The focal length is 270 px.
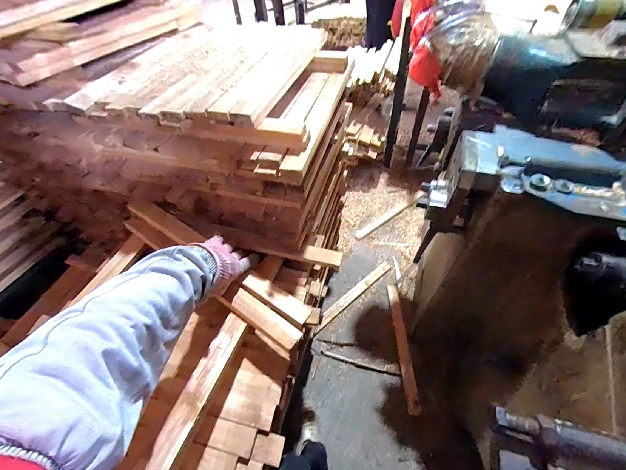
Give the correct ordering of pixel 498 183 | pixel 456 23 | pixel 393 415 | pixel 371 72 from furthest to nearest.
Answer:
pixel 371 72, pixel 393 415, pixel 456 23, pixel 498 183

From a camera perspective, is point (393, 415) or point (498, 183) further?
point (393, 415)

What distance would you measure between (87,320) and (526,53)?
0.821 meters

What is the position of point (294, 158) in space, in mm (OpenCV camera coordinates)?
(-32, -135, 481)

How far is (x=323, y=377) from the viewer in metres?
1.044

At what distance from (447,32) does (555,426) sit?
68.3 cm

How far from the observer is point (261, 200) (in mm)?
584

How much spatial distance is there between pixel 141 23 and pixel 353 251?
1.127 meters

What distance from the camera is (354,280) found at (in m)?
1.309

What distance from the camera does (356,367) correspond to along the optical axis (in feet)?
3.470

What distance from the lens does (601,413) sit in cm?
37.2

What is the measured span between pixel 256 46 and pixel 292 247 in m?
0.501

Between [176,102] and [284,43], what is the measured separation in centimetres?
35.2

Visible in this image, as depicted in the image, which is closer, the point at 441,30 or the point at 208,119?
the point at 208,119

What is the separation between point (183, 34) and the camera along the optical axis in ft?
2.369

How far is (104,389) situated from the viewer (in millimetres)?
236

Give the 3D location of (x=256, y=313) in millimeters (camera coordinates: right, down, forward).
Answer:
(-107, 149, 518)

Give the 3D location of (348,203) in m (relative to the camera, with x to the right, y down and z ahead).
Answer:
(0.206, -0.184, 1.579)

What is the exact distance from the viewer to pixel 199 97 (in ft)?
1.652

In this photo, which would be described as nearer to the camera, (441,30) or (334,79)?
(441,30)

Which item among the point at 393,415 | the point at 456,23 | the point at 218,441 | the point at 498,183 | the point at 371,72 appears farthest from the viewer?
the point at 371,72

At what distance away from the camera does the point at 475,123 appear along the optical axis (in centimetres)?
63.1

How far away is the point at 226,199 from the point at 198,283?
0.946 feet
